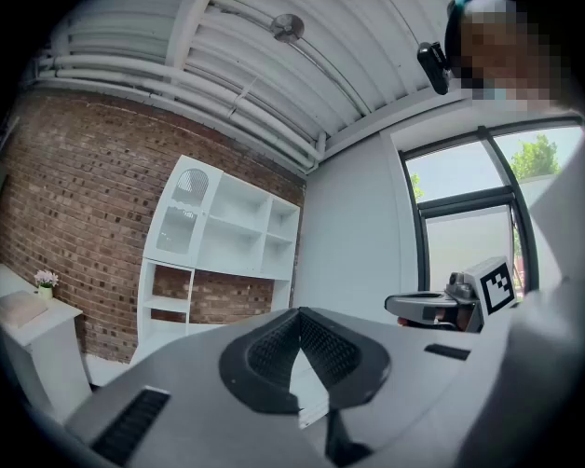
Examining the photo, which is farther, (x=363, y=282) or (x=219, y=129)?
(x=219, y=129)

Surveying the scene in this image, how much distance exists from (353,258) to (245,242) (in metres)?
0.910

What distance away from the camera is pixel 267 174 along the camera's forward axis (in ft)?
5.020

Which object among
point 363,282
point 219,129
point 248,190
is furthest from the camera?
point 219,129

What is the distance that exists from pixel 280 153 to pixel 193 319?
1808 millimetres

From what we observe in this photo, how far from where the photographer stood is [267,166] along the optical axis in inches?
61.02

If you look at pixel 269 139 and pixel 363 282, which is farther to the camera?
pixel 269 139

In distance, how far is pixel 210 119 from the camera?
1.036 metres

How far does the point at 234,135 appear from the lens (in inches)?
50.99

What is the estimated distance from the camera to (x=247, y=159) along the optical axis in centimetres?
139.5

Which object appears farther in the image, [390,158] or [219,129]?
[219,129]

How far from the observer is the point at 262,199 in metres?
1.192

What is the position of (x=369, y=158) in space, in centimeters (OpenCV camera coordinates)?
(75.6, -75.7, 118.6)

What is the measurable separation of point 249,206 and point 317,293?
3.357ft

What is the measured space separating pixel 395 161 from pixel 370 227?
632 millimetres

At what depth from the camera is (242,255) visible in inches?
44.47

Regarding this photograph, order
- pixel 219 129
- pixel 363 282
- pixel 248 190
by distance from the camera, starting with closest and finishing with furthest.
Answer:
pixel 363 282
pixel 248 190
pixel 219 129

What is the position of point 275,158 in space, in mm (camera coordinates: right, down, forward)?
(-216, -931, 1616)

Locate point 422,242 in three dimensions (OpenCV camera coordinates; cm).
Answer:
(99.7, 6.6, 84.2)

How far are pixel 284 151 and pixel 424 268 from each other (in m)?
1.681

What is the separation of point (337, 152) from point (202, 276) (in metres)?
1.946

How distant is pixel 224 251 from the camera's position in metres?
1.046

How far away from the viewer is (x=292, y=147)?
138.8 cm
